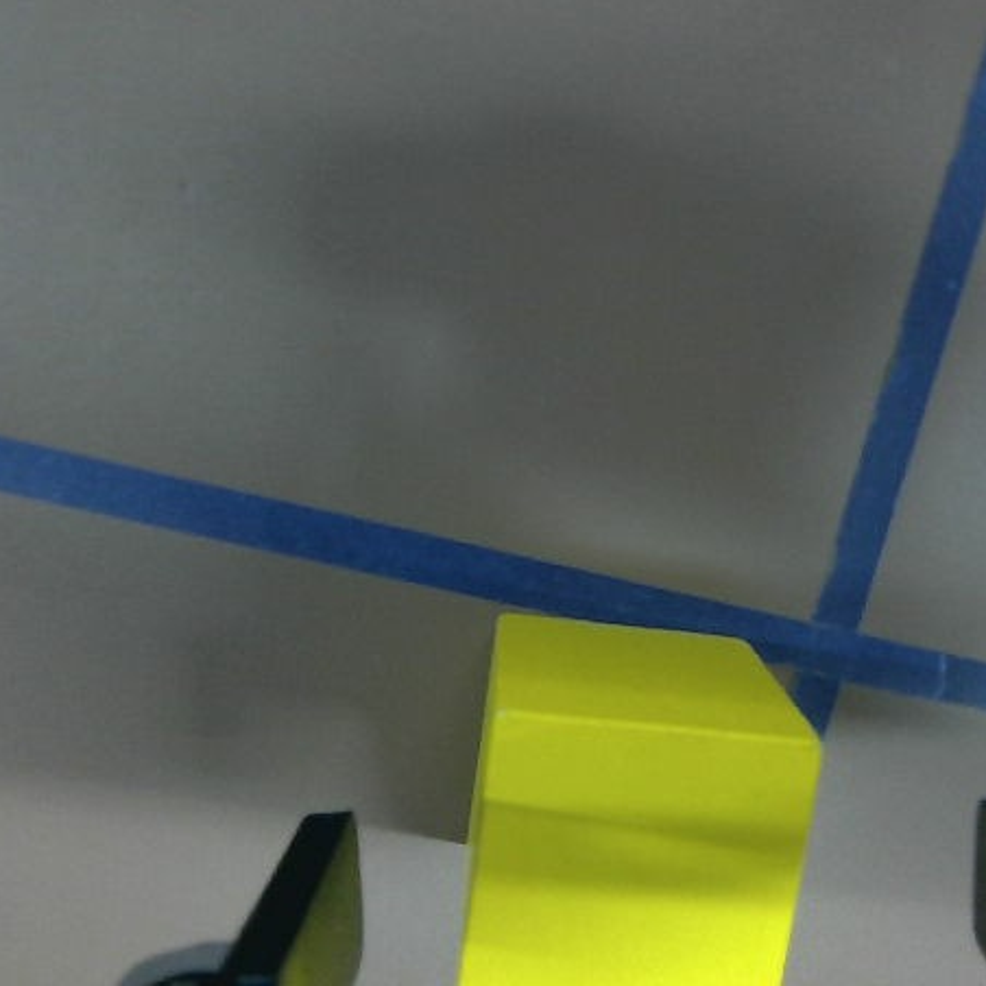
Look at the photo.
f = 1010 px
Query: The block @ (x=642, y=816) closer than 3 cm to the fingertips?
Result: yes
